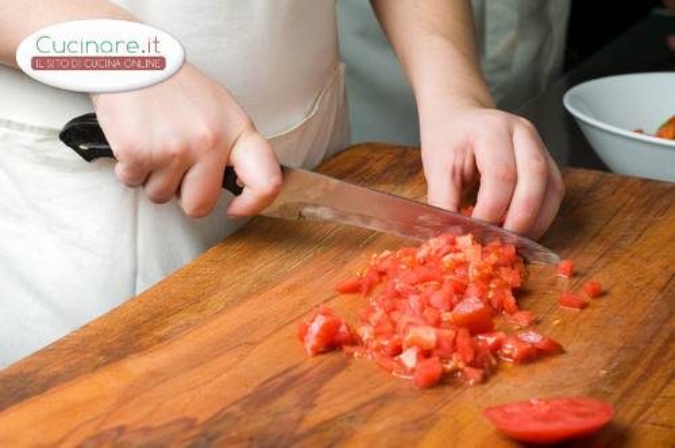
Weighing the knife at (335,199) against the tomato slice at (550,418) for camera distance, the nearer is the tomato slice.
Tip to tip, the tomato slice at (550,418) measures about 6 centimeters.
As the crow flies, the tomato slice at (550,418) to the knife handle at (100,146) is 32 centimeters.
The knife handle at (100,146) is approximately 3 centimeters in width.
